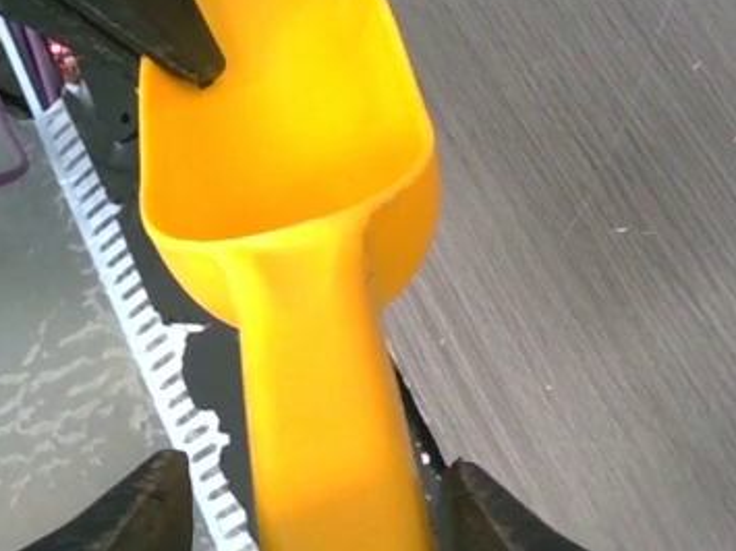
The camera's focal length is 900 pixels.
the surface at (521, 50) depth (from camera)	41.0cm.
the handle seen at (345, 539) depth (from camera)	11.9cm.
the surface at (384, 458) depth (from camera)	12.7cm.
